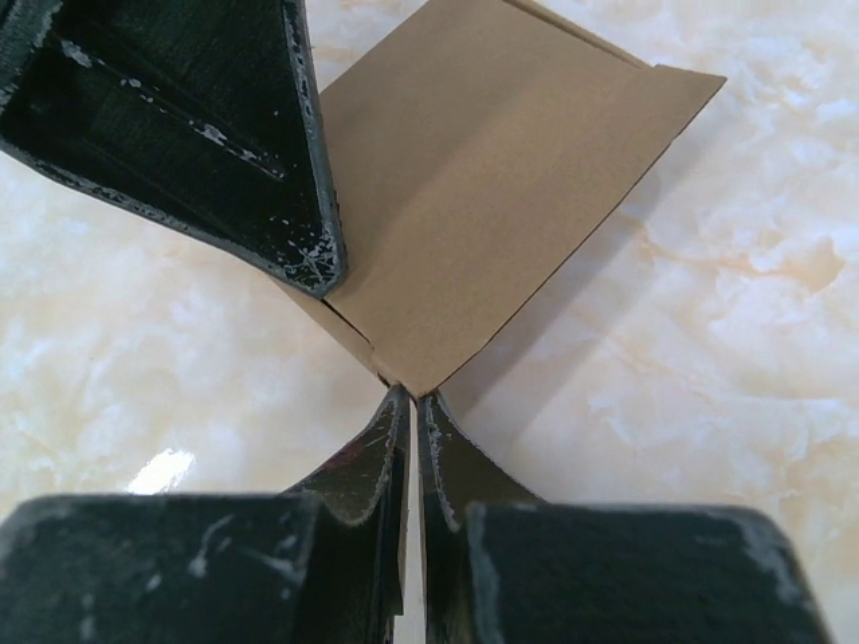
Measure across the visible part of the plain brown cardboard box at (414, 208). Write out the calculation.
Physical span ≈ 12.5 cm
Edges: (312, 317), (583, 29)
Span in the image = √((583 - 312)² + (317 - 29)²) = 395 px
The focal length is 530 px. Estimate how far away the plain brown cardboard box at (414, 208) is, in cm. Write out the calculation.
Depth = focal length × physical span / span in the image = 530 × 12.5 / 395 = 16.8 cm
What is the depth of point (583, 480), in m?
0.153
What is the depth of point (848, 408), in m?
0.152
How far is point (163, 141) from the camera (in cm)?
10.8
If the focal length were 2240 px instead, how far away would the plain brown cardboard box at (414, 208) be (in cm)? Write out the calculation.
Depth = focal length × physical span / span in the image = 2240 × 12.5 / 395 = 70.9 cm
